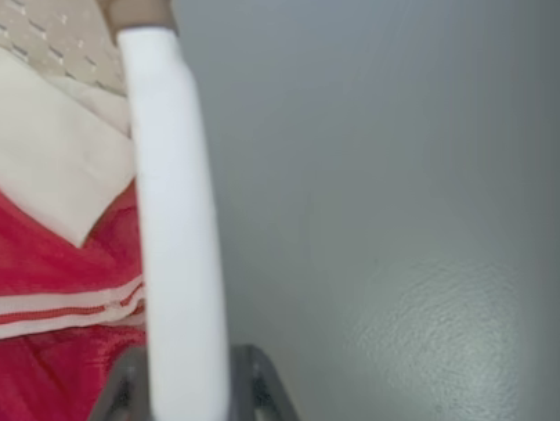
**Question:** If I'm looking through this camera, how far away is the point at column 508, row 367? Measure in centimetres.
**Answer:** Roughly 28.8 cm.

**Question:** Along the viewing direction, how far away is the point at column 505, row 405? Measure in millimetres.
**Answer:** Approximately 285 mm.

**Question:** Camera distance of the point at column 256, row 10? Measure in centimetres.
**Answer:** Looks like 32.8 cm.

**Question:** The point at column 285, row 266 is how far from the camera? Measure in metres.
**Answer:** Roughly 0.302 m from the viewpoint.

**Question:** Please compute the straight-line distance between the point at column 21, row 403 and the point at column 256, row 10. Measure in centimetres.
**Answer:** About 21.5 cm.

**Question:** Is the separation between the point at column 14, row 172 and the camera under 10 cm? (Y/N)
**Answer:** N

